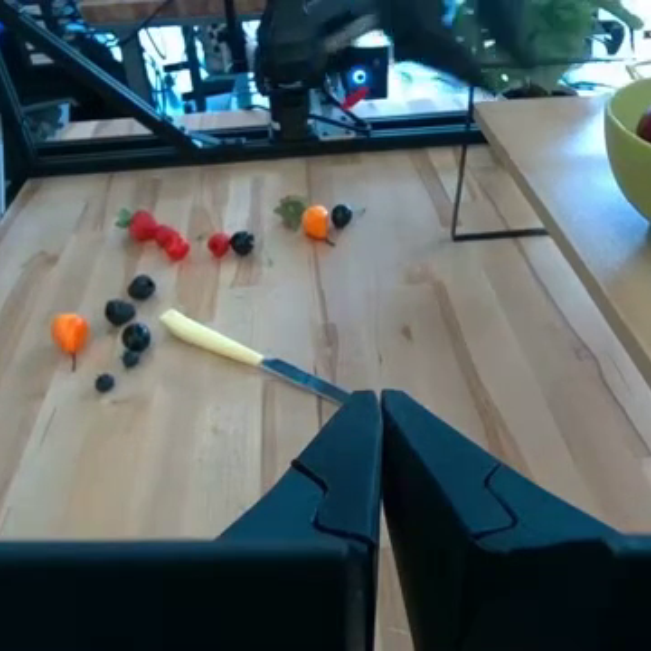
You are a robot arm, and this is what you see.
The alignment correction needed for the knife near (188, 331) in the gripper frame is 13.7cm to the left and 13.1cm down.
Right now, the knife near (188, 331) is 42.6cm from the gripper tips.
